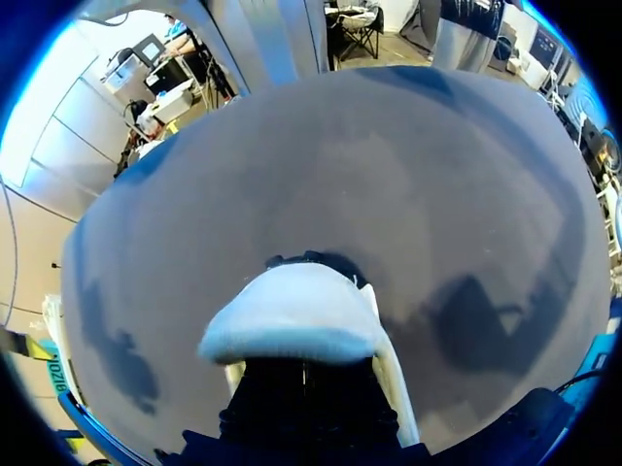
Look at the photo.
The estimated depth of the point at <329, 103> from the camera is 0.208 meters.
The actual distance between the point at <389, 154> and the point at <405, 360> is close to 0.186 meters.
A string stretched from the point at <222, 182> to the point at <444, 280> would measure 0.235 meters.
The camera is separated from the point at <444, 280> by 0.142 meters.
